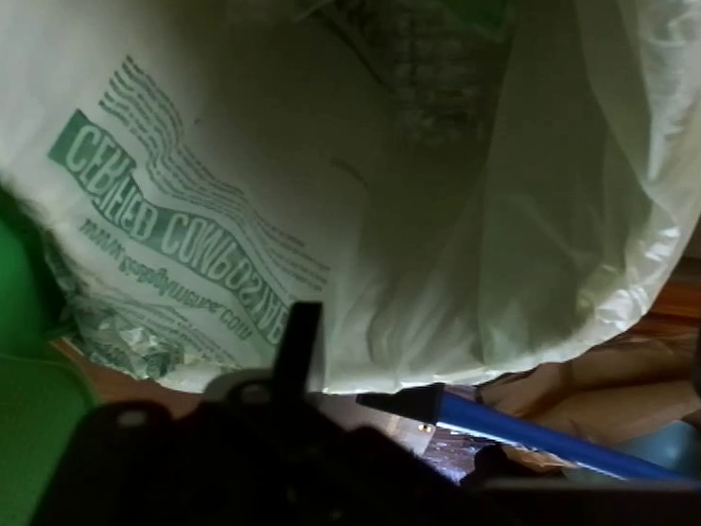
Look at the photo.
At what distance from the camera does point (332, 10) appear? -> 30.9 centimetres
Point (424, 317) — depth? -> 26.8 centimetres
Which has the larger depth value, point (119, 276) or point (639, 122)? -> Point (119, 276)
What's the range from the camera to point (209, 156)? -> 26.8 centimetres
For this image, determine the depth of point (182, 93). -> 25.1 centimetres
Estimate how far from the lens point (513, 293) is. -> 24.7 centimetres
